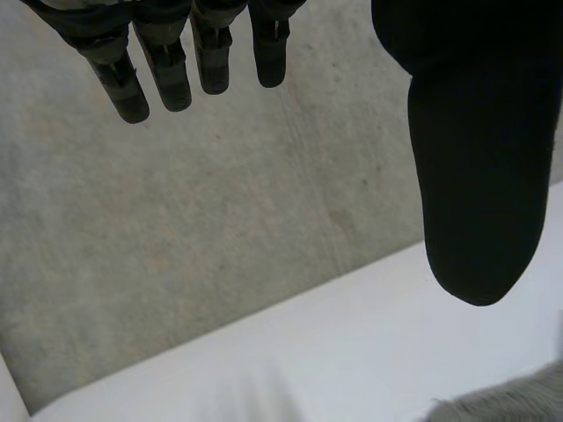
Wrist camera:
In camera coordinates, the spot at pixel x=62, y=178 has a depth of 54.7cm.
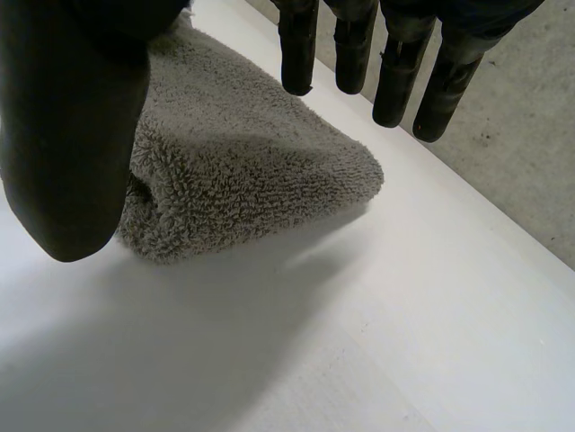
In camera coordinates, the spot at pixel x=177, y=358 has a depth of 26.8cm.
